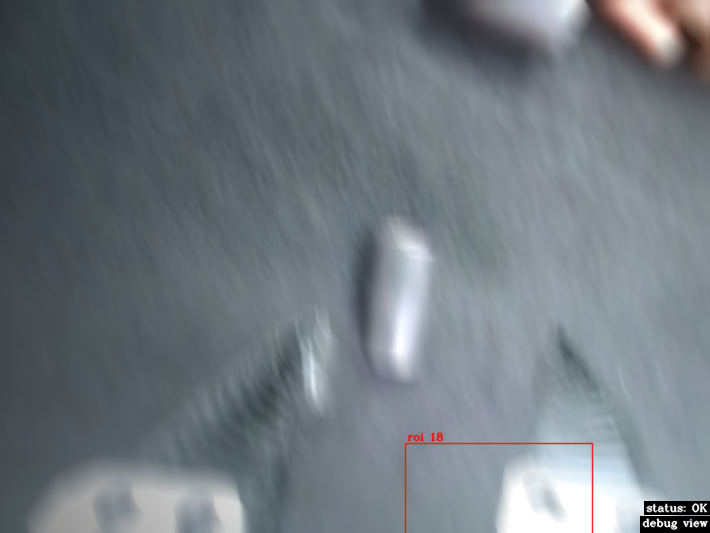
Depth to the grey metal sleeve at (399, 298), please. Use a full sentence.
From the viewpoint of this photo, the grey metal sleeve at (399, 298) is 14.7 cm away.
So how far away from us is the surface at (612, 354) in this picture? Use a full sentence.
In this image, the depth of the surface at (612, 354) is roughly 15.0 cm.
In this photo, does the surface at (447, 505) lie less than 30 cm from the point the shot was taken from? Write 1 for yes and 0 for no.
1
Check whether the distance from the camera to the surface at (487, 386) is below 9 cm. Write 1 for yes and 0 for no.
0
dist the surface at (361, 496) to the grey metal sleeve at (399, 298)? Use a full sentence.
The real-world distance between the surface at (361, 496) and the grey metal sleeve at (399, 298) is approximately 6.7 cm.
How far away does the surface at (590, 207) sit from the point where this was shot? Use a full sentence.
In this image, the depth of the surface at (590, 207) is roughly 14.1 cm.
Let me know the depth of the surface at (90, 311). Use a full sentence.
In this image, the depth of the surface at (90, 311) is roughly 15.3 cm.
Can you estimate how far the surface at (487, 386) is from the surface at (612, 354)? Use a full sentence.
Between the surface at (612, 354) and the surface at (487, 386), the distance is 3.8 cm.
